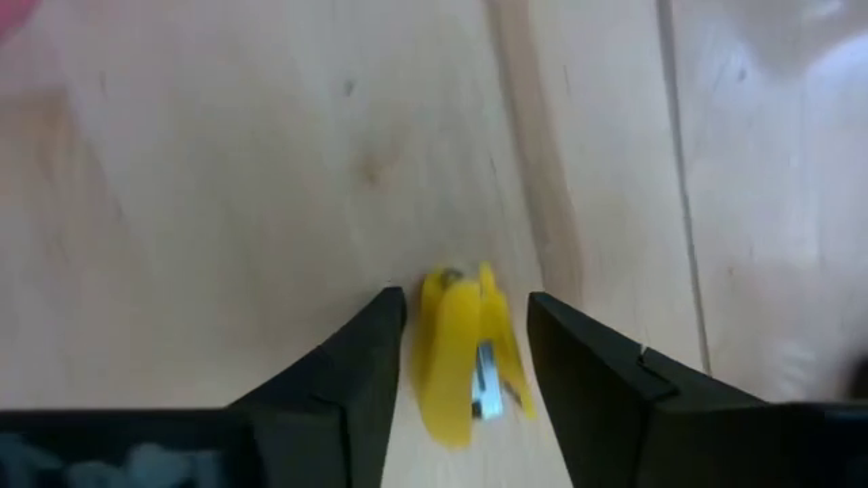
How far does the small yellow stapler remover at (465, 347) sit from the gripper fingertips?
approximately 1.5 centimetres
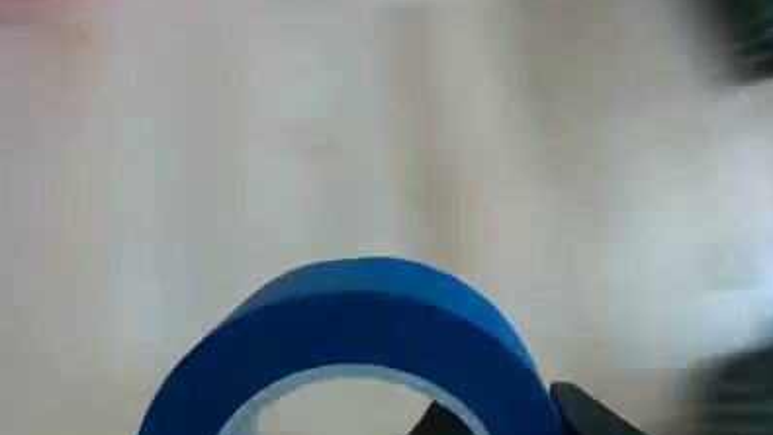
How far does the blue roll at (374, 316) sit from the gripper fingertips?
approximately 3.9 centimetres
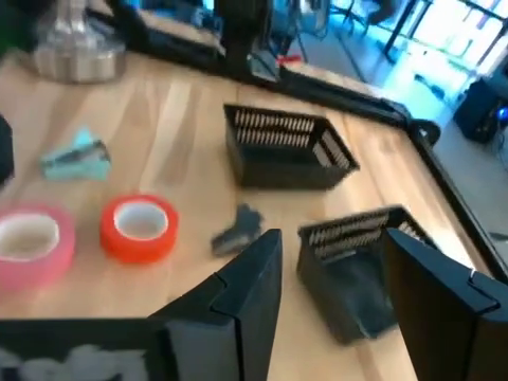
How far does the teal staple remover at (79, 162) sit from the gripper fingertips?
approximately 31.0 centimetres
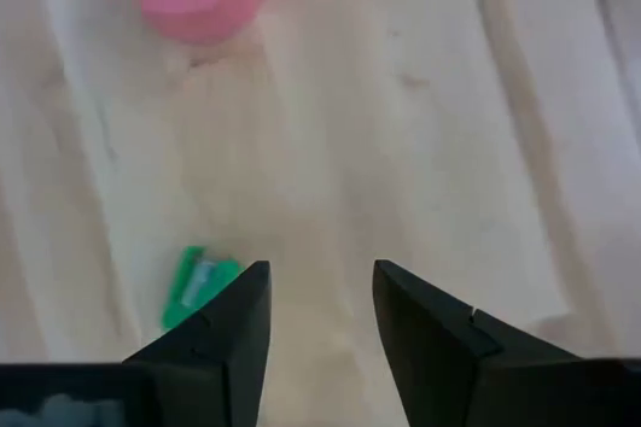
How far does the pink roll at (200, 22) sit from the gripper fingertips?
approximately 11.6 centimetres
